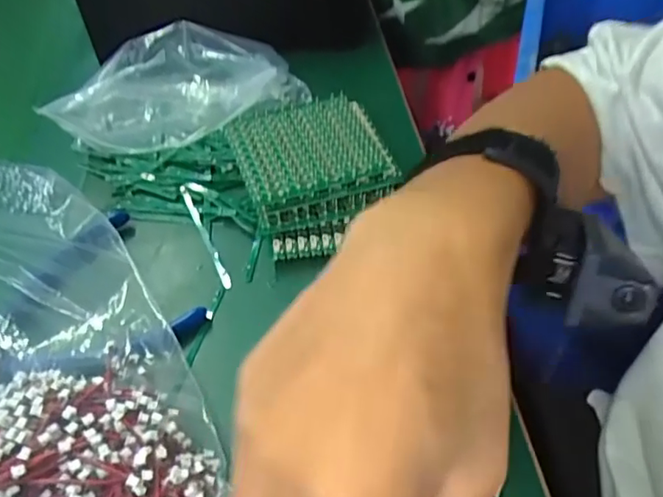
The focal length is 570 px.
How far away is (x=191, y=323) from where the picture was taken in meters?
0.318

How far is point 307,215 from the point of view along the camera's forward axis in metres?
0.350

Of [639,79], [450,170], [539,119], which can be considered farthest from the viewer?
[539,119]

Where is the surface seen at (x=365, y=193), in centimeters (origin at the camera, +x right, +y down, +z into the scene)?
(2.1, -3.4, 35.3)

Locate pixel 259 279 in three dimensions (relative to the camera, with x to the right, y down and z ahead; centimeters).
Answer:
(-4.4, 1.9, 34.6)

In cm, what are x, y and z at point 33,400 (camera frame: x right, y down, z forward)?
(-13.0, 6.6, 24.8)

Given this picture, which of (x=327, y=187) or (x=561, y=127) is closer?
(x=561, y=127)

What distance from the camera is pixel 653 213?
307 millimetres

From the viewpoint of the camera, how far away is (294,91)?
0.453m

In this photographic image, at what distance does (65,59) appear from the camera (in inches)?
20.19

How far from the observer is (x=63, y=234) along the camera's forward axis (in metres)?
0.328

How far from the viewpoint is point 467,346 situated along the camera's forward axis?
0.157m

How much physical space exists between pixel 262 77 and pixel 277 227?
117mm

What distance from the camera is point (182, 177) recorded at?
39.3 centimetres

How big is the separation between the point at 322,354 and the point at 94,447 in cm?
13.7

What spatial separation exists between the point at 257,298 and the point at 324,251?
49mm

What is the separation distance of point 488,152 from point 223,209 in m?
0.206

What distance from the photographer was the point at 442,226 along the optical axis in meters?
0.177

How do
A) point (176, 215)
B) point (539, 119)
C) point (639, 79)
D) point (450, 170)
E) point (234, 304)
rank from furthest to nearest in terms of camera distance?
point (176, 215) > point (234, 304) > point (539, 119) > point (639, 79) > point (450, 170)

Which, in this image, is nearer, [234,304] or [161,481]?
[161,481]

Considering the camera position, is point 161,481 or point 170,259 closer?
point 161,481

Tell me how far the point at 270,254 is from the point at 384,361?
205 mm

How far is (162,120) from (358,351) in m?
0.315
